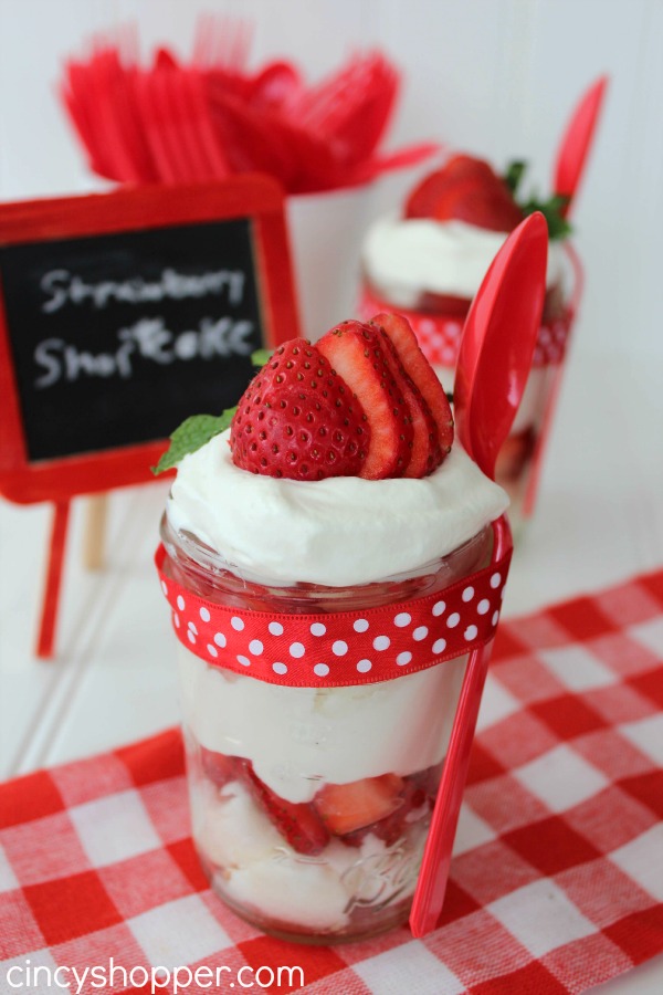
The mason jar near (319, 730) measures 82 mm across.
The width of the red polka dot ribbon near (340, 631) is 16 mm.
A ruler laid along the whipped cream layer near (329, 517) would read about 72 mm.
